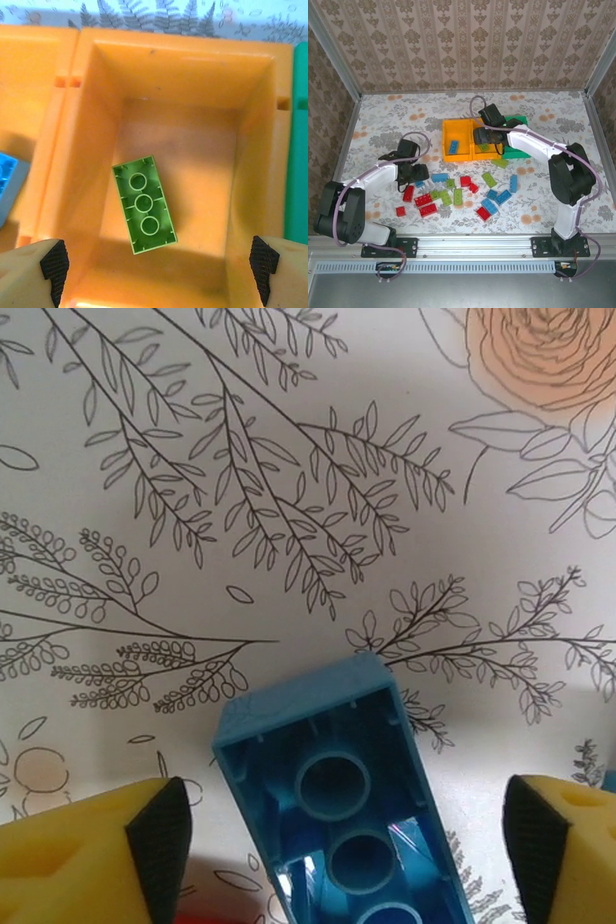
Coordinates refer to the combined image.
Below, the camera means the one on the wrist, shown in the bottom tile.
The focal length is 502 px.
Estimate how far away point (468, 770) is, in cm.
11.2
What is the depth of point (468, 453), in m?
0.100
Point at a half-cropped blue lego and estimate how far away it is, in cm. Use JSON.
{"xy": [332, 762], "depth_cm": 9.2}
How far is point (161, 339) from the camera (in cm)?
9.0
